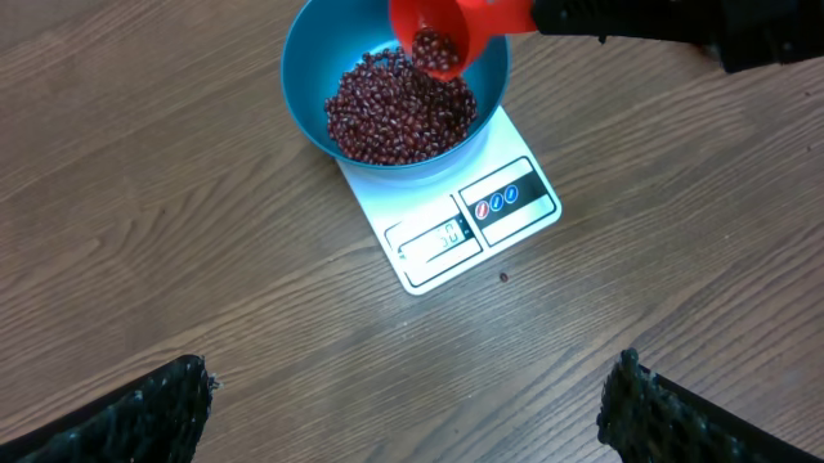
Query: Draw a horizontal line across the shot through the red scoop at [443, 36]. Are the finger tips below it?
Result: yes
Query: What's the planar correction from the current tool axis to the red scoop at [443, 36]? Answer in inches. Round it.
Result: 1 inch to the right, 3 inches up
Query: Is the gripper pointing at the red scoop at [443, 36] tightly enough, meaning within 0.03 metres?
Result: no
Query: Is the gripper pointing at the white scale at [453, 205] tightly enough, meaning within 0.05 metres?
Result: no
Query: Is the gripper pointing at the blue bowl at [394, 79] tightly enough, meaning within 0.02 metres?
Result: no
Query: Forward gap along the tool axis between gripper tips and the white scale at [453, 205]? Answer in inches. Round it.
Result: about 10 inches
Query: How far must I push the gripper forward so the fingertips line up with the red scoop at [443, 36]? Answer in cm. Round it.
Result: about 20 centimetres
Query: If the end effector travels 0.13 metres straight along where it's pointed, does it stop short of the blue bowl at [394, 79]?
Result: yes
